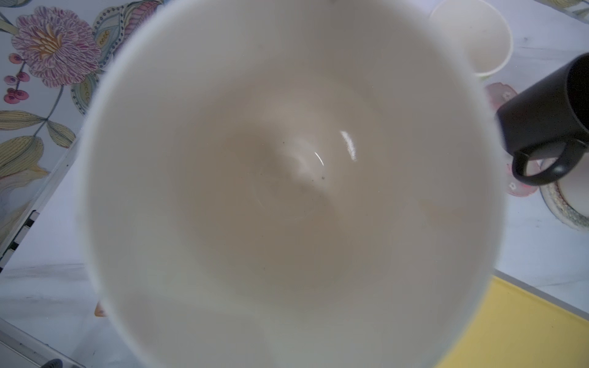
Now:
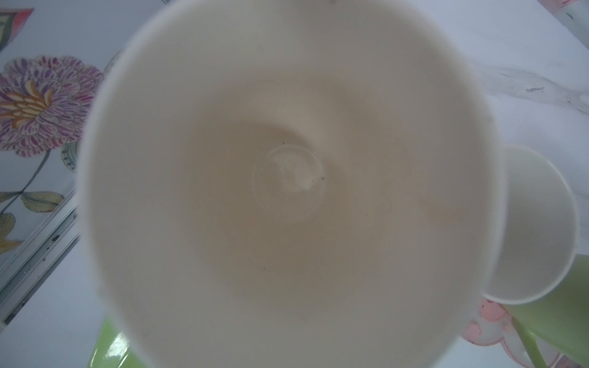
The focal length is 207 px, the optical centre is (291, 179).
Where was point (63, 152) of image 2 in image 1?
[72, 90]
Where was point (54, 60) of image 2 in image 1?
[61, 11]
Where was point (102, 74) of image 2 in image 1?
[92, 29]
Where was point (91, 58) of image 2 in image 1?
[83, 14]
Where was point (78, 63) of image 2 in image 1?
[75, 16]
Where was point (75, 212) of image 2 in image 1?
hidden
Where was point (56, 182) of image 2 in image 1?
[69, 119]
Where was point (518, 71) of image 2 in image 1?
out of view
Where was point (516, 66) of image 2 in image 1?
out of view
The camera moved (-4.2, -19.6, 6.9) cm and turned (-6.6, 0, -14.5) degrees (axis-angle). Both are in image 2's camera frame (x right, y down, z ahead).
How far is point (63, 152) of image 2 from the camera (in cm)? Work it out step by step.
Same point in image 1: (72, 90)
Lens distortion: small, but non-square pixels can throw off triangulation
Depth ~ 20.2 cm
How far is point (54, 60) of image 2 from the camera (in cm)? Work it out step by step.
Same point in image 1: (61, 11)
Lens distortion: small, but non-square pixels can throw off triangulation
Depth ~ 15.4 cm
